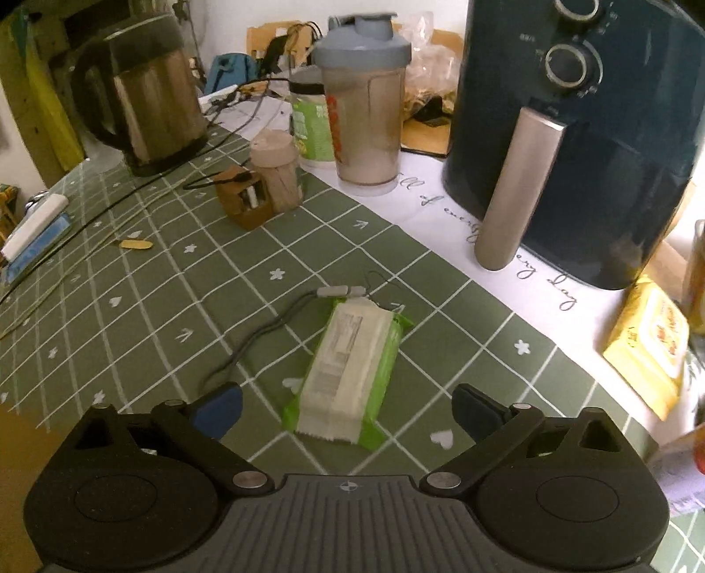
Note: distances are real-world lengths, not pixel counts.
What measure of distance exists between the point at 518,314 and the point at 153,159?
21.27 inches

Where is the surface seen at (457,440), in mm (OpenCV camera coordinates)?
(72, 89, 199)

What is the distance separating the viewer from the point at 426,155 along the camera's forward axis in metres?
0.416

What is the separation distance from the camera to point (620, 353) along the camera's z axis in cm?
19.8

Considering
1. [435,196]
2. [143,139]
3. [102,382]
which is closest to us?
[102,382]

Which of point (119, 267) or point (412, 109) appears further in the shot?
point (412, 109)

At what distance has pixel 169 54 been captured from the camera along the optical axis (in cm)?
32.0

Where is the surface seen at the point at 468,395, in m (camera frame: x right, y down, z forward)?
(0.045, 0.033, 0.115)

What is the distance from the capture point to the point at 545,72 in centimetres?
16.1

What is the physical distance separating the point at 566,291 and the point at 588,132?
0.505ft

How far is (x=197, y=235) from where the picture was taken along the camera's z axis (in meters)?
0.331

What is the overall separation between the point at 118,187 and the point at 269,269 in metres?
0.380

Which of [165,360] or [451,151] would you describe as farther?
[451,151]

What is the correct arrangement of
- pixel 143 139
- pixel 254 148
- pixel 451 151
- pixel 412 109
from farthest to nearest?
1. pixel 412 109
2. pixel 143 139
3. pixel 451 151
4. pixel 254 148

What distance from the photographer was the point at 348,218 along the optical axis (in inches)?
13.20

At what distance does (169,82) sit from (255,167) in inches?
10.41

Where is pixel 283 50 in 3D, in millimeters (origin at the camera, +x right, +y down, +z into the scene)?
(-145, -582, 574)

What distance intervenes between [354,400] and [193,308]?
169 mm

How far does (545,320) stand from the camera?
0.824 feet

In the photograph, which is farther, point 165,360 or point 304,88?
point 304,88

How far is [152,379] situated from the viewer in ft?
0.755

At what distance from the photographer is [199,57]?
51.38 inches

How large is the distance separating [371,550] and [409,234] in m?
0.303
